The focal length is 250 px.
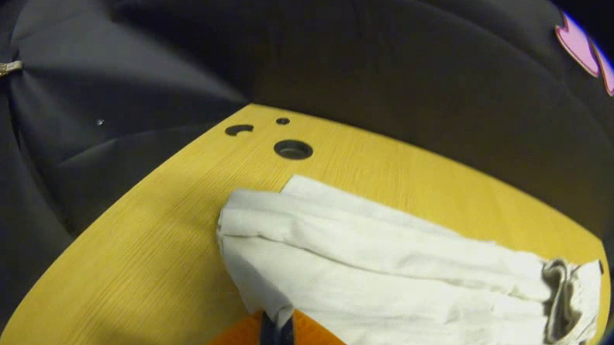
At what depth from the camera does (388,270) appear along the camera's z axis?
194 mm

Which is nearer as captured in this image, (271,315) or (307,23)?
(271,315)

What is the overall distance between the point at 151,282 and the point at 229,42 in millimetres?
387

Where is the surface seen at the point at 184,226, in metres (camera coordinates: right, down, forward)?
(-0.120, 0.059, 0.218)

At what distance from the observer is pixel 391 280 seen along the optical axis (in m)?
0.187

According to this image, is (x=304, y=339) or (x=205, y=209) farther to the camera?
(x=205, y=209)

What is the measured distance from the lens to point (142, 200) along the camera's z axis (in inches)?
9.37

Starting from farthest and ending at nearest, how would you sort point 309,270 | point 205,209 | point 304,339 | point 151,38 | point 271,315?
point 151,38
point 205,209
point 309,270
point 271,315
point 304,339

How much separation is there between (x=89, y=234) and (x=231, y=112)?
0.354 m

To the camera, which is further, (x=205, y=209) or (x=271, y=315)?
(x=205, y=209)

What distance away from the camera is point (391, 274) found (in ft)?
0.633

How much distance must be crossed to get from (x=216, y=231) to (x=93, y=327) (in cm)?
16.0

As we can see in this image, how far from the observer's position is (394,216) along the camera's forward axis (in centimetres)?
25.2

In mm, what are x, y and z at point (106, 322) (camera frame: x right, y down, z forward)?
(-164, 134, 117)

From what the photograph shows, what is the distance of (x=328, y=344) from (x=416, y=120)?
0.366 metres

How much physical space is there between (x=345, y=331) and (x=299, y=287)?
5.4cm

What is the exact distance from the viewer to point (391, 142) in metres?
0.413

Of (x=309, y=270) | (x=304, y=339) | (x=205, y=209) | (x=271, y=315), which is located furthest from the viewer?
(x=205, y=209)

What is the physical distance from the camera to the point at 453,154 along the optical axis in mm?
377

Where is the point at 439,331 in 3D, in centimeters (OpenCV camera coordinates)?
(11.7, 14.2, 14.5)

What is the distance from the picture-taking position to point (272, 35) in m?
0.312

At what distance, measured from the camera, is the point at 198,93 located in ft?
1.351

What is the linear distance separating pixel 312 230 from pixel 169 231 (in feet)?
0.459
